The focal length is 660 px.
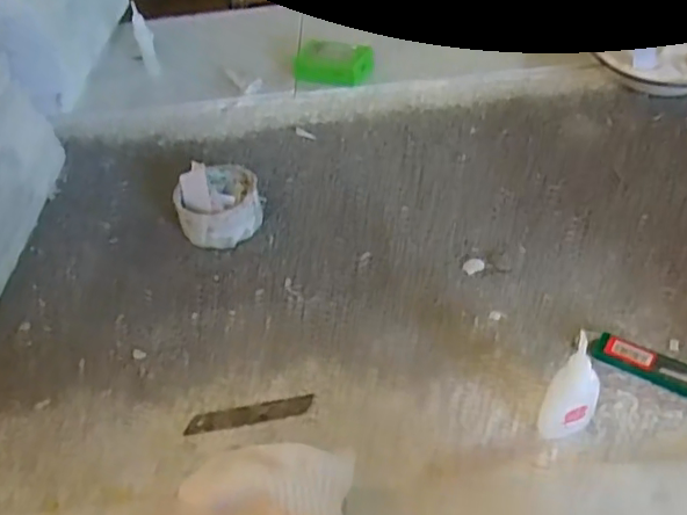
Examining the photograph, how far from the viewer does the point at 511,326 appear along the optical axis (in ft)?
1.819

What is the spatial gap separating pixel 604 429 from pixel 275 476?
239 millimetres

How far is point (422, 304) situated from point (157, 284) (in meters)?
0.260

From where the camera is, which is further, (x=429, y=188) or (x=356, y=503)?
(x=429, y=188)

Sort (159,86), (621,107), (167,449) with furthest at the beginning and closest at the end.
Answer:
1. (159,86)
2. (621,107)
3. (167,449)

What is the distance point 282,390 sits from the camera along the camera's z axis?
20.94 inches

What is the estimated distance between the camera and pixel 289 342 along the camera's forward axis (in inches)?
22.32

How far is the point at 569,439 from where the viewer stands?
1.529ft

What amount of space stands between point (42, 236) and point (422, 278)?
41.2cm

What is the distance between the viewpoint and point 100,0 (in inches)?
39.11

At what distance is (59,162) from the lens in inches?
31.59

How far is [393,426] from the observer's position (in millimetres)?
495

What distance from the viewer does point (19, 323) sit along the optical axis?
0.619 meters

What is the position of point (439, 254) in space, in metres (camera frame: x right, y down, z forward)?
(0.092, -0.003, 0.630)

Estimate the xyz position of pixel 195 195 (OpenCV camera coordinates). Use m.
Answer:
(-0.148, -0.062, 0.661)

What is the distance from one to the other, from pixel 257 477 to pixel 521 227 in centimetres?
36.7

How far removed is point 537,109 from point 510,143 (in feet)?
0.263

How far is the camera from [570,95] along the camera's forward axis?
81.1 cm

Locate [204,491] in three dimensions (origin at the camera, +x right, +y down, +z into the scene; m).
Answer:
(-0.091, 0.154, 0.435)

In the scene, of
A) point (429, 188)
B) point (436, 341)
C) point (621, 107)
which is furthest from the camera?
point (621, 107)

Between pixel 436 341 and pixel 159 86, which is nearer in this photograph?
pixel 436 341

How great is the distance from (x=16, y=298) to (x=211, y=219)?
0.204 m

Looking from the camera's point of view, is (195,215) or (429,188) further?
(429,188)
